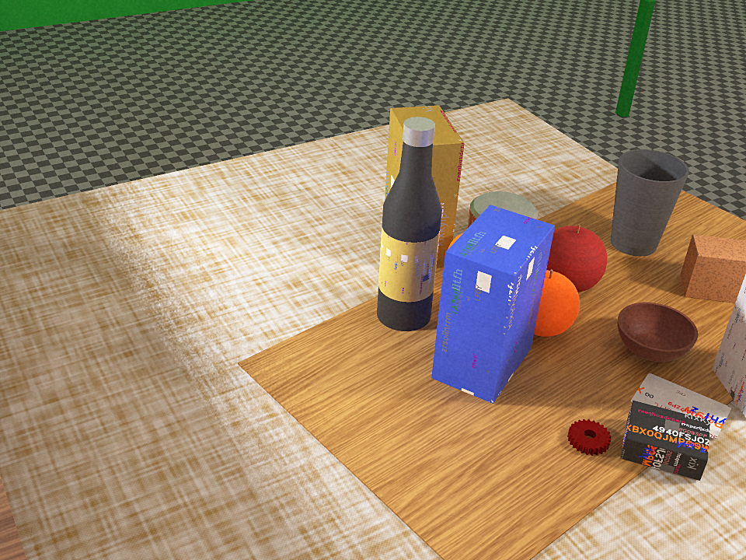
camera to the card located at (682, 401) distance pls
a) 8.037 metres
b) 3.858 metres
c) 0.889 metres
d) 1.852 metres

c

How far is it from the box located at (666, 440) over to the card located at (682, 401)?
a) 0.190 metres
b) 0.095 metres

b

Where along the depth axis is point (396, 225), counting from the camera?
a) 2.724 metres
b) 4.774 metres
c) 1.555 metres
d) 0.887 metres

d

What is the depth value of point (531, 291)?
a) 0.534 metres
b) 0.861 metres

b

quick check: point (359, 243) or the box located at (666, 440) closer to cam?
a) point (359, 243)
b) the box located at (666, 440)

b

